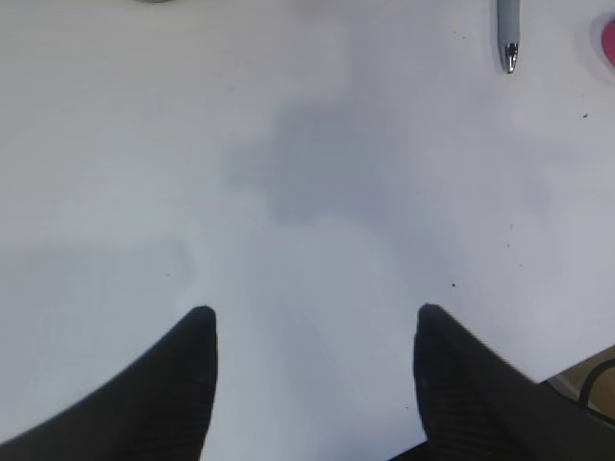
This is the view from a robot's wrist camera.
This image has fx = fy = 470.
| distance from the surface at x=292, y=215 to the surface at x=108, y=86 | 0.120 m |
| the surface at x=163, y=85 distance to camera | 0.259 m |
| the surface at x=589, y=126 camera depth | 0.287 m |
